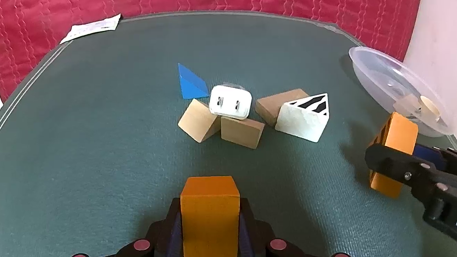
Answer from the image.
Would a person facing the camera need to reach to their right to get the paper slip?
yes
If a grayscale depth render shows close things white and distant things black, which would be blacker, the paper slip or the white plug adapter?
the paper slip
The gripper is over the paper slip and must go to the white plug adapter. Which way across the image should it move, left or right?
right
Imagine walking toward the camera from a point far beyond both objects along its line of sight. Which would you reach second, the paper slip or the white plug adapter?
the white plug adapter
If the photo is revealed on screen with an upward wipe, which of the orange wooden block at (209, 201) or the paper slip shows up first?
the orange wooden block
